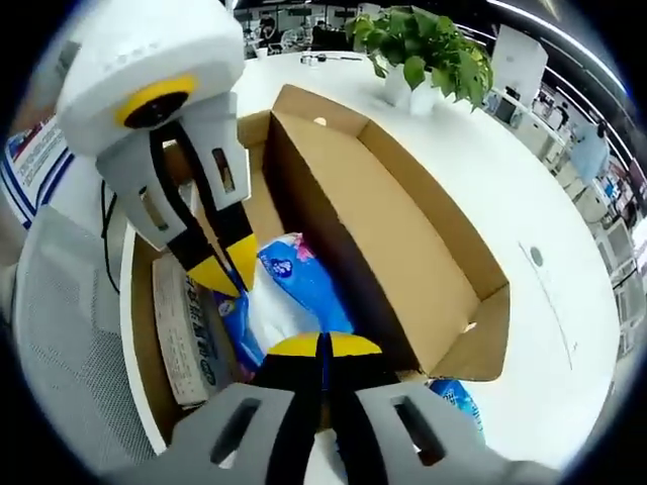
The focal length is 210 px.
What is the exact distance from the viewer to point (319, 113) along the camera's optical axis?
25.5 cm

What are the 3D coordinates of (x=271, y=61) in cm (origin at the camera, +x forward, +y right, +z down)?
(84.5, -29.4, -98.1)

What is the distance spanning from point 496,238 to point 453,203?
120mm

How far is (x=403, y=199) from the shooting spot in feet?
0.760

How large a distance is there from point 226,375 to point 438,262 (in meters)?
0.205

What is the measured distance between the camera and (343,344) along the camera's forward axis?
90 mm

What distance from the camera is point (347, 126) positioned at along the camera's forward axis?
0.941 feet

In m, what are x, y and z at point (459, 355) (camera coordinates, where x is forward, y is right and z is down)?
(0.091, 0.077, 0.067)

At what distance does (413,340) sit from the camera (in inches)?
3.70

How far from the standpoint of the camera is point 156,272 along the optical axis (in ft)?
0.428

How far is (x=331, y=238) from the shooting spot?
0.495ft

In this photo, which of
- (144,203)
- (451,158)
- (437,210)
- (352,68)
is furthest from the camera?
(352,68)

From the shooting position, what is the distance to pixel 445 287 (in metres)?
0.149

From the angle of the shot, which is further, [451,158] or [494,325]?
[451,158]

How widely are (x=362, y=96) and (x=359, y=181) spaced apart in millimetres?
448

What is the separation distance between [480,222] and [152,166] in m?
0.362

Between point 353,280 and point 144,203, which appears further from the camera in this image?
point 353,280

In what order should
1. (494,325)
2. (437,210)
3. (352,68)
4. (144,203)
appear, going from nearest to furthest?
(144,203)
(494,325)
(437,210)
(352,68)

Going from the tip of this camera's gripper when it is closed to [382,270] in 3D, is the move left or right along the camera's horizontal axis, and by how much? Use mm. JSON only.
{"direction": "right", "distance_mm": 22}

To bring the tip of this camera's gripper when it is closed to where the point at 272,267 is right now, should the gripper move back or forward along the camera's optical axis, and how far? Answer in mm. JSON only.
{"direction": "forward", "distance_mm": 33}

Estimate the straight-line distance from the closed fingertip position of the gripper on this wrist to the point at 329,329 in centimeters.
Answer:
1.1

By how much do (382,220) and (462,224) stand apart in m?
0.113

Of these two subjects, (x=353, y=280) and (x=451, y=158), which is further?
(x=451, y=158)

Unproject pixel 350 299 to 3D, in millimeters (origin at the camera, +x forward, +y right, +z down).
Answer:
(145, 18, 43)

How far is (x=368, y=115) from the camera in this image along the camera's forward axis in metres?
0.405

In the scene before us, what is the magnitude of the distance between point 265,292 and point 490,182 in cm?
42.7

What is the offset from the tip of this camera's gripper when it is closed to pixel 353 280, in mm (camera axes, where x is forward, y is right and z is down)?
(6, 7, -29)
